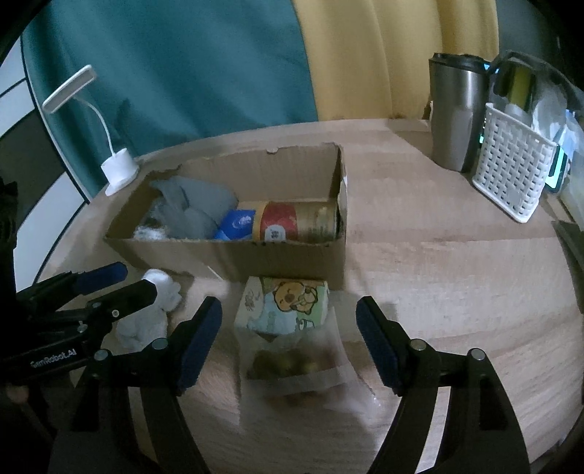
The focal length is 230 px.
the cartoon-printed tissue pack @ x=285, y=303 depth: 154 mm
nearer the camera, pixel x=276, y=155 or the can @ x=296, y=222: the can @ x=296, y=222
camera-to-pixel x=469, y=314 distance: 131 mm
